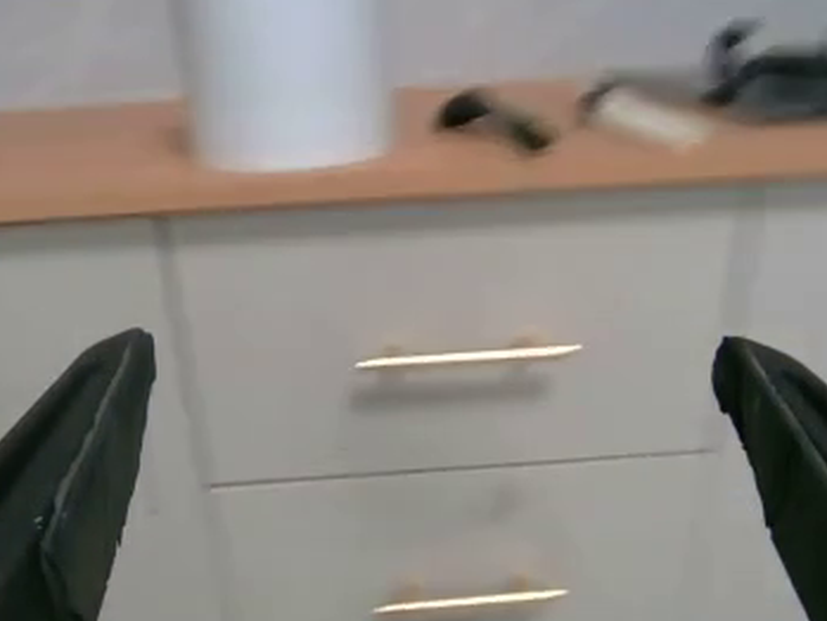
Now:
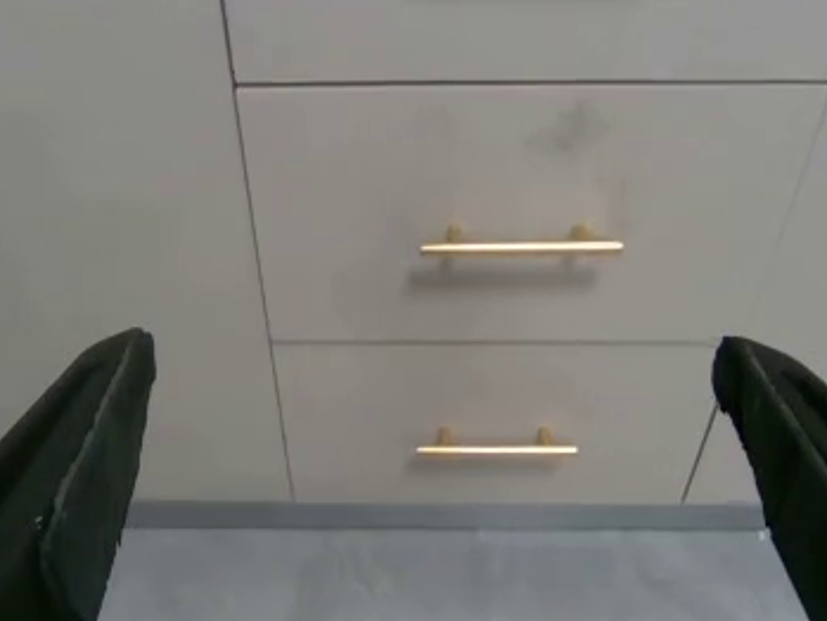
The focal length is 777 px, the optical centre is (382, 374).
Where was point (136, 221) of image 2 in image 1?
[108, 608]
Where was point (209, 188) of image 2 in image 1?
[176, 576]
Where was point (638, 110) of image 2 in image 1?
[549, 489]
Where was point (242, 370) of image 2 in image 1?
out of view
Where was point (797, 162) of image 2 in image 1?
[691, 515]
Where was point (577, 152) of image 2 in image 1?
[501, 524]
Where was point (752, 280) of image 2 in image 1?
[673, 609]
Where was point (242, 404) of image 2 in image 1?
out of view
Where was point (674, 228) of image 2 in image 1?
[596, 574]
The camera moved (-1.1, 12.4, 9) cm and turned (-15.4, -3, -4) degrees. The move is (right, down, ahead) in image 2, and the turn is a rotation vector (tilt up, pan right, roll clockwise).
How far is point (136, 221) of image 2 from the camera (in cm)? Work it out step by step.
In image 1: (108, 608)
Lens distortion: small
With the camera's turn undone = (108, 608) rotated by (15.4, 3, 4) degrees = (155, 374)
Shift in y = 374 - 221 = 153 px
Pixels from centre = 374 - 374 = 0 px
Depth = (focal length · move down - pixels from centre · move ahead) / shift = (777 · 12.4 - 0 · 9) / 153 = (9634.8 - 0) / 153 = 9634.8 / 153 = 63.0 cm
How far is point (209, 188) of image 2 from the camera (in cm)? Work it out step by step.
In image 1: (176, 576)
Lens distortion: small
With the camera's turn undone = (176, 576) rotated by (15.4, 3, 4) degrees = (219, 349)
Shift in y = 349 - 188 = 161 px
Pixels from centre = 349 - 374 = -25 px
Depth = (focal length · move down - pixels from centre · move ahead) / shift = (777 · 12.4 - (-25) · 9) / 161 = (9634.8 - (-225)) / 161 = 9859.8 / 161 = 61.2 cm
